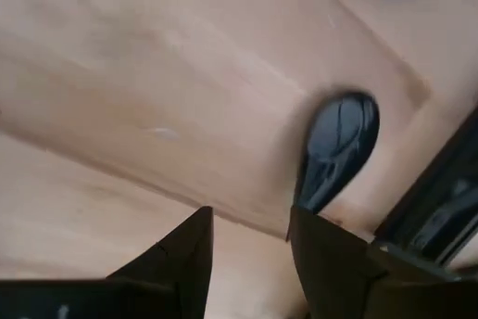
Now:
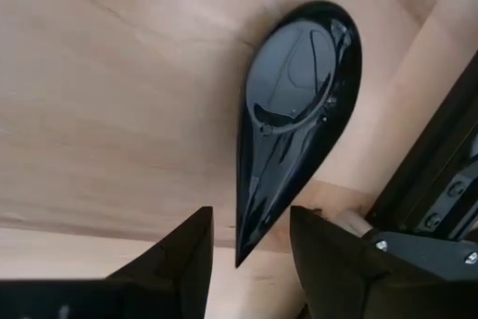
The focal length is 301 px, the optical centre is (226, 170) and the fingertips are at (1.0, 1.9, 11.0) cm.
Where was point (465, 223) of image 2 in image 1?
[448, 253]
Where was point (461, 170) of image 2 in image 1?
[442, 205]
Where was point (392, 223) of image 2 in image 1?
[393, 240]
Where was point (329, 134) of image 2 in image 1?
[353, 167]
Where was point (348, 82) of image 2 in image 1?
[369, 136]
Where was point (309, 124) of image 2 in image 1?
[342, 158]
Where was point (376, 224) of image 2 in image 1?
[381, 237]
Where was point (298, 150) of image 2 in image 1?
[333, 174]
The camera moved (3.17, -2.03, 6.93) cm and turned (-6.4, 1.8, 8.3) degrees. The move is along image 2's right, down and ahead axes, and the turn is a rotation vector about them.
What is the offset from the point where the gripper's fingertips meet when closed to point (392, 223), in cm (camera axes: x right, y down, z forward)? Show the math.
Match in image 1: (393, 240)
Lens distortion: small
Without the rotation = (393, 240) rotated by (6.4, -1.8, -8.3) degrees = (384, 181)
Disparity in y = 181 - 223 = -42 px
Pixels from centre = 181 - 170 = 11 px
Depth = (focal length · move down - pixels from centre · move ahead) / disparity = (301 · (-2.03) - 11 · 6.93) / (-42) = (-611.03 - 76.23) / (-42) = -687.26 / (-42) = 16.4 cm
Right of the camera = (x - centre x) · depth / focal length = (392 - 226) · 16.4 / 301 = 9.0 cm
Down from the camera = (y - centre y) · depth / focal length = (223 - 170) · 16.4 / 301 = 2.9 cm
From the fingertips = (right, down, depth) - fingertips = (9.0, 2.9, 16.4) - (1.0, 1.9, 11.0) = (8.0, 1.0, 5.4) cm
Between the fingers? no
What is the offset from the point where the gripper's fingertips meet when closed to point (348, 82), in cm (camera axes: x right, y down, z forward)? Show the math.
Match in image 1: (369, 136)
Lens distortion: small
Without the rotation = (369, 136) rotated by (6.4, -1.8, -8.3) degrees = (352, 82)
Disparity in x = 352 - 348 = 4 px, too small to triangulate
Estimated depth ≈ 11.2 cm
Right of the camera = (x - centre x) · depth / focal length = (348 - 226) · 11.2 / 301 = 4.5 cm
Down from the camera = (y - centre y) · depth / focal length = (82 - 170) · 11.2 / 301 = -3.3 cm
From the fingertips = (right, down, depth) - fingertips = (4.5, -3.3, 11.2) - (1.0, 1.9, 11.0) = (3.5, -5.2, 0.2) cm
Between the fingers? no
